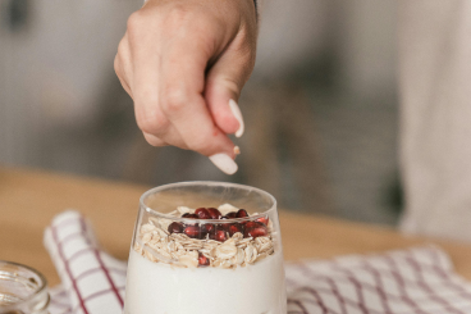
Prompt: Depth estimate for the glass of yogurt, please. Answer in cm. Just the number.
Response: 58.9

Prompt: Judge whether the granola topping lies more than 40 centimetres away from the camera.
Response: Yes

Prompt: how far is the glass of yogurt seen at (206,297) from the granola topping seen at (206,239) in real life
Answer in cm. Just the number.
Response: 3.0

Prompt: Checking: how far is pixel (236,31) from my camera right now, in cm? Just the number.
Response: 63.7

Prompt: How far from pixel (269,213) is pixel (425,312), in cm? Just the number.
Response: 22.4

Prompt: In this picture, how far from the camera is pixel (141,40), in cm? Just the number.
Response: 60.5

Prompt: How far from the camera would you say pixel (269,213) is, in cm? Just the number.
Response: 61.0

